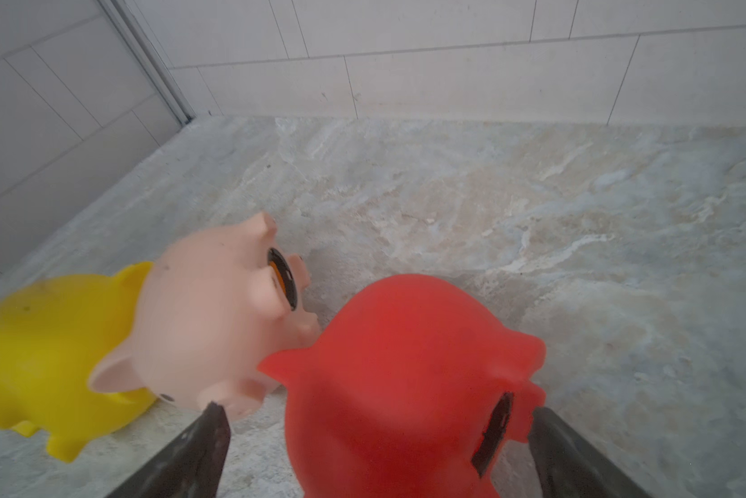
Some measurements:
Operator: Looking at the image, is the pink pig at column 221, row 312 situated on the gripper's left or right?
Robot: left
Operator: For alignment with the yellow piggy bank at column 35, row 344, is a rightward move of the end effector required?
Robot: no
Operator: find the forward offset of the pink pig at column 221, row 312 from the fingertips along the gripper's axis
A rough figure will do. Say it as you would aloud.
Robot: seven centimetres
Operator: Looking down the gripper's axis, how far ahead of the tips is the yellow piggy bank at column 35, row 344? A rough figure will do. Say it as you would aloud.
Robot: seven centimetres
